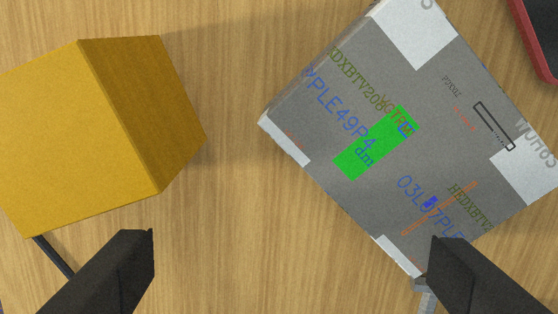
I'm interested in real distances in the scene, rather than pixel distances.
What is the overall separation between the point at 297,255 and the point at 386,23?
127mm

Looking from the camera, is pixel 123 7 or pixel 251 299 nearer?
pixel 123 7

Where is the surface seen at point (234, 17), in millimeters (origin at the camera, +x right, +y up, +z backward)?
(-19, 60, -150)

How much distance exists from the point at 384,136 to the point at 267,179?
0.223 ft

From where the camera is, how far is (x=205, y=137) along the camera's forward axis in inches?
6.60

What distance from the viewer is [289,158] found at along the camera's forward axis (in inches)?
6.75

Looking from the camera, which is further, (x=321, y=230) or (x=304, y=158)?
(x=321, y=230)

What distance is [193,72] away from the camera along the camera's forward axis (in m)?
0.160

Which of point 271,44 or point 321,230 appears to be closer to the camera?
point 271,44

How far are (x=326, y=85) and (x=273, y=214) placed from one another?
0.274 ft

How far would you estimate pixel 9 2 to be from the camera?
0.505ft

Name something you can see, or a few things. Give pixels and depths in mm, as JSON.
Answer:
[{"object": "block", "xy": [91, 131], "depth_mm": 107}, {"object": "hex key", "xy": [426, 296], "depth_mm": 188}, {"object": "box", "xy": [410, 133], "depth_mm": 128}]

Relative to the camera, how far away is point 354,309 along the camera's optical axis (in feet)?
0.662

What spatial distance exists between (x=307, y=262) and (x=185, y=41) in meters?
0.130

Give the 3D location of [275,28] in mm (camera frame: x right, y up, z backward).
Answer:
(-2, 56, -151)

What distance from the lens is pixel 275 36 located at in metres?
0.152

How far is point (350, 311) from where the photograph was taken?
0.665ft

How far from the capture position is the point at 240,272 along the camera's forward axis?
0.649 feet
